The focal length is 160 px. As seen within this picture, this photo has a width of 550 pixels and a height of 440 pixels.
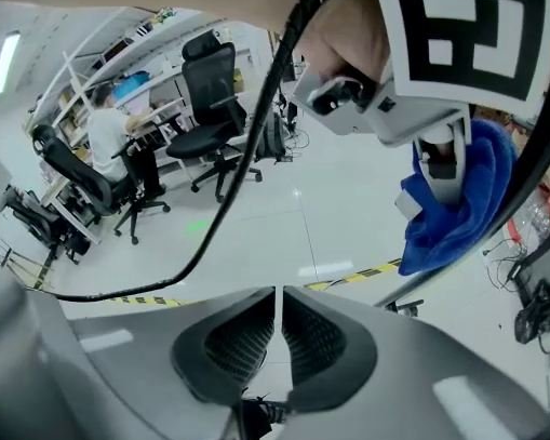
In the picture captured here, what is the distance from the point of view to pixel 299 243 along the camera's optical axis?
0.817 metres

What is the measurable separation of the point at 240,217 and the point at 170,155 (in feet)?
2.044

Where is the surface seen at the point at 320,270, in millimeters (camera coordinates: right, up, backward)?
(202, -230, -708)

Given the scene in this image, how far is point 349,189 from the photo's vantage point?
38.67 inches

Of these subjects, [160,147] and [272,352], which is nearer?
[272,352]

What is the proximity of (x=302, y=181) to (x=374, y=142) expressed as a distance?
88.6 cm

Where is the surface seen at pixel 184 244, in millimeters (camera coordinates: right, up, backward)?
(-567, -159, -957)

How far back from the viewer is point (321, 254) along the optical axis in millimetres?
755

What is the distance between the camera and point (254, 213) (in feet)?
3.306

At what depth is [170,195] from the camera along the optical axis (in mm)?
1353

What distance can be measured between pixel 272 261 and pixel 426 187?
72.1 centimetres

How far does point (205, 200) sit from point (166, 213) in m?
0.358

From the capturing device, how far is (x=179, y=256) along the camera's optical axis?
2.968 feet

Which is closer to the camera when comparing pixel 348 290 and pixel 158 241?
pixel 348 290

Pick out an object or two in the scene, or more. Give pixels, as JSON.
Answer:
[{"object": "cloth", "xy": [459, 207]}]

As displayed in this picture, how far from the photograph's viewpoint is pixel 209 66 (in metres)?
0.797

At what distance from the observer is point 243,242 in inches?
34.95

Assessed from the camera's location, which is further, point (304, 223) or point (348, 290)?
point (304, 223)
